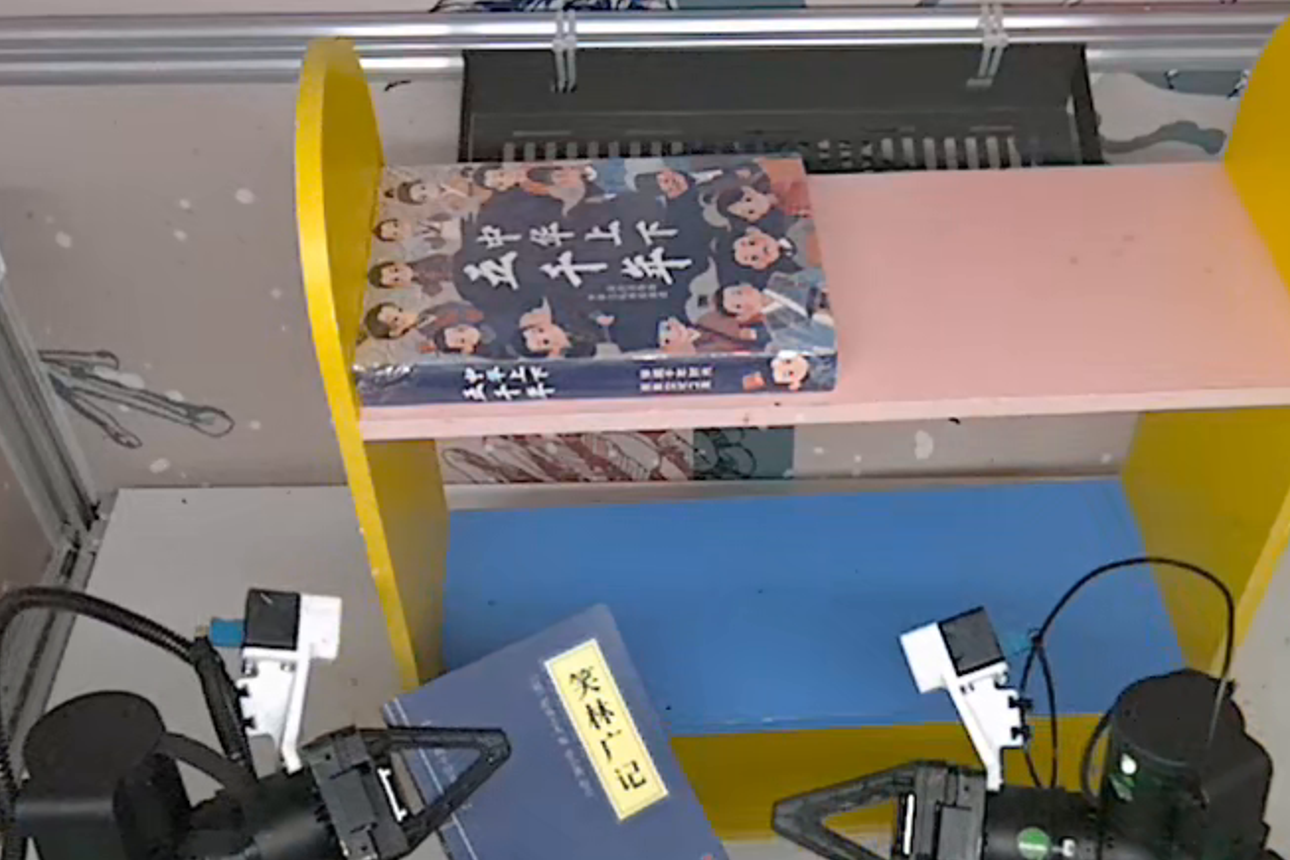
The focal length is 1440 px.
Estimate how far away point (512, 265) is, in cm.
73.8
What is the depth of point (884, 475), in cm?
125.6
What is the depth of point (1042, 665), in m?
0.735
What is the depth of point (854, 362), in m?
0.724
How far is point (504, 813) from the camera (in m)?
0.727
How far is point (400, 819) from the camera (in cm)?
69.0
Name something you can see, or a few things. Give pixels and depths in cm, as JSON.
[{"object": "large illustrated colourful book", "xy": [530, 279], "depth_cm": 72.9}, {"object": "black vent panel", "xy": [980, 115], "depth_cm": 95.3}]
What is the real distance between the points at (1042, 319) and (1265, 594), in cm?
22.7
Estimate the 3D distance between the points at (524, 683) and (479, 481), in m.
0.543
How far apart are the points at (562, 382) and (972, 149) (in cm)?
41.3
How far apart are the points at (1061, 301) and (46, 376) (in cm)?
82.3
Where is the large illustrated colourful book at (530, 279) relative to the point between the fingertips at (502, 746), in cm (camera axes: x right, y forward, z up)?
1.5, -0.8, 23.7
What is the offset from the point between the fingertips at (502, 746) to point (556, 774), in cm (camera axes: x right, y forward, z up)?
2.7, 0.8, -1.5
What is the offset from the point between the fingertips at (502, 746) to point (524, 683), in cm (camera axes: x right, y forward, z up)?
1.0, 0.8, 3.2
